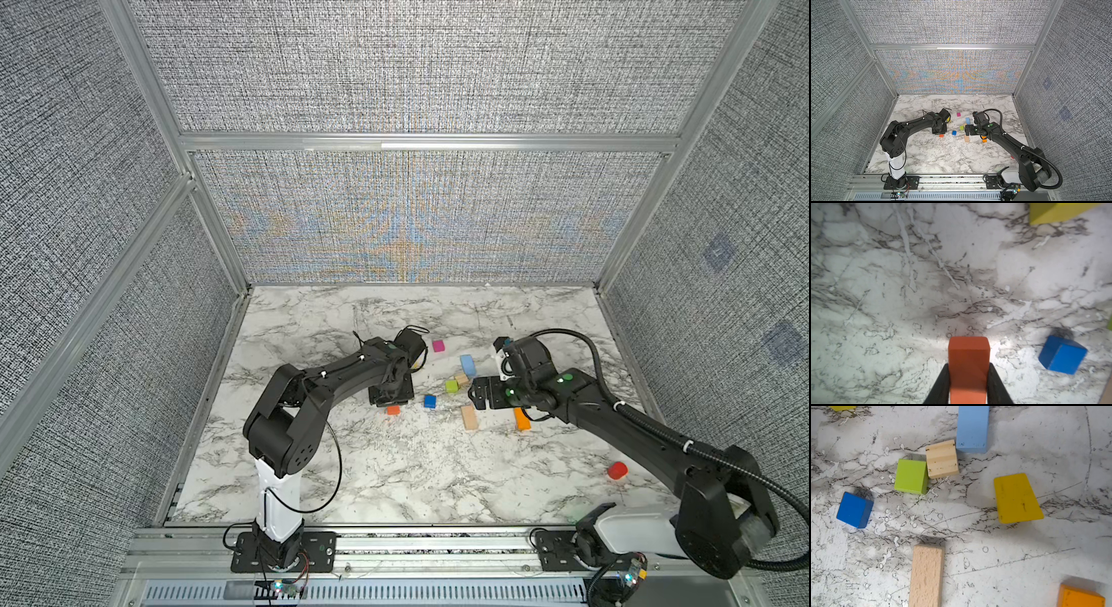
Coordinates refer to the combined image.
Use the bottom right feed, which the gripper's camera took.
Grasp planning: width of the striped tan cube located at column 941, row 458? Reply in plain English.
From the image, the width of the striped tan cube located at column 941, row 458 is estimated at 3.0 cm.
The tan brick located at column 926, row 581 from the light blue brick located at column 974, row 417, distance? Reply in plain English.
The distance of the tan brick located at column 926, row 581 from the light blue brick located at column 974, row 417 is about 15.1 cm.
